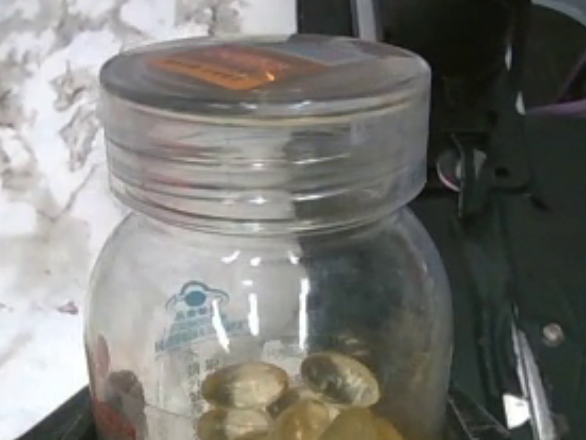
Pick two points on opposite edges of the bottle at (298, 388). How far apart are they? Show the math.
Real size ≈ 4.6 cm
Edges: (92, 388), (444, 388)
Size in pixels = 444 - 92 = 352 px
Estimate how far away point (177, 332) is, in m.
0.096
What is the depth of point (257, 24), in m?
0.481
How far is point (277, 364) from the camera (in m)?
0.095
